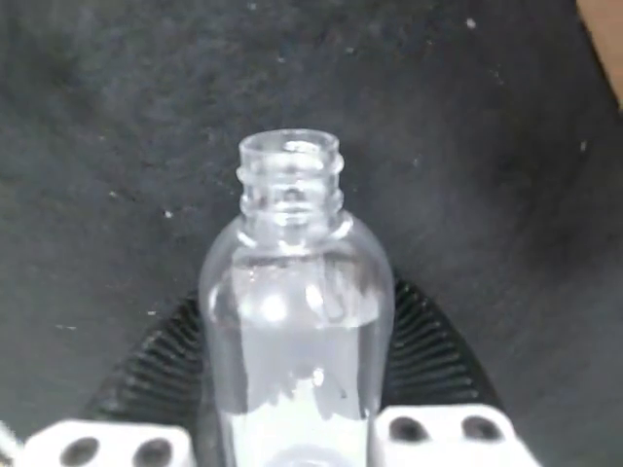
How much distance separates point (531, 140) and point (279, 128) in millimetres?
60

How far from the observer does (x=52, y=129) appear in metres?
0.10

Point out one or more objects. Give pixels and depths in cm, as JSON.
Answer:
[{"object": "uncapped bottle", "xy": [293, 244], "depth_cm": 10.6}]

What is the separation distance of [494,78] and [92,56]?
8.9 cm

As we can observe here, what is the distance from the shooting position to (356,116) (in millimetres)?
102

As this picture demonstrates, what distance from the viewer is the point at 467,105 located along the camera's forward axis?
0.10m

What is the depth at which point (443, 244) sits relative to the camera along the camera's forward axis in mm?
117

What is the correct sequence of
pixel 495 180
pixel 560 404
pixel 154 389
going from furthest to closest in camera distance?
pixel 560 404 → pixel 495 180 → pixel 154 389

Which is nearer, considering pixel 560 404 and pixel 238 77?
pixel 238 77

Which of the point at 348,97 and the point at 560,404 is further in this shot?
the point at 560,404

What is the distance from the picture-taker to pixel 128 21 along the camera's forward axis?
0.09 m

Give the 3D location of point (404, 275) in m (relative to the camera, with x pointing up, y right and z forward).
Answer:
(-0.013, 0.027, 0.121)

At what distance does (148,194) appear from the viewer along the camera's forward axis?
110mm

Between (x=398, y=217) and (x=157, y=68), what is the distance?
67mm

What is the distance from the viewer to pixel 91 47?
0.10 meters

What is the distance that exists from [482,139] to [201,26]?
0.07m

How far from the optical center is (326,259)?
0.349 feet

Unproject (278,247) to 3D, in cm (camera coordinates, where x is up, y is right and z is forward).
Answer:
(-0.5, -0.6, 10.6)
